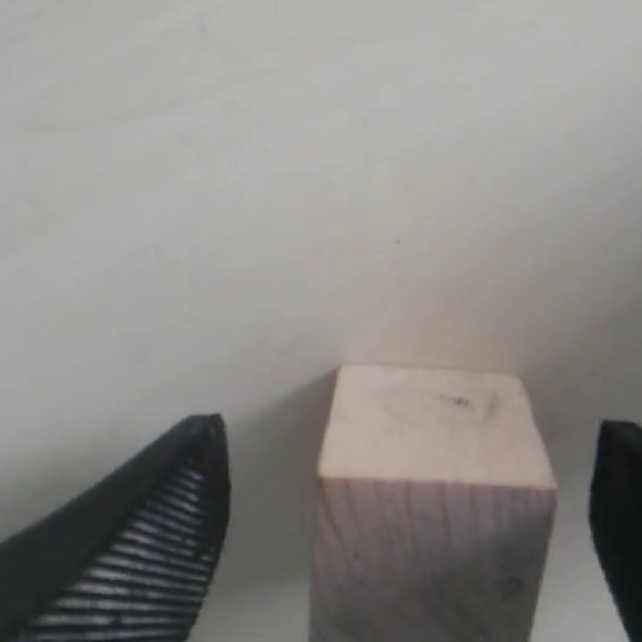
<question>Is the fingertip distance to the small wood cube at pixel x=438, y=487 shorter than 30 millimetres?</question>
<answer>Yep</answer>
